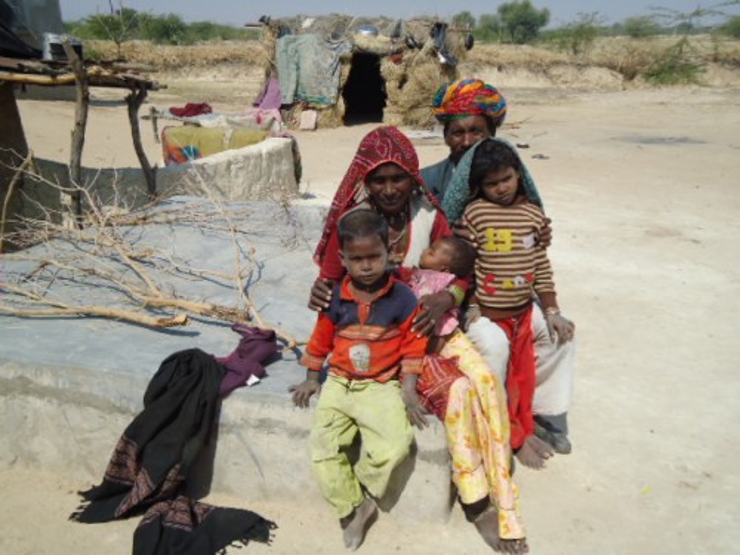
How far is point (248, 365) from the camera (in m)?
2.65
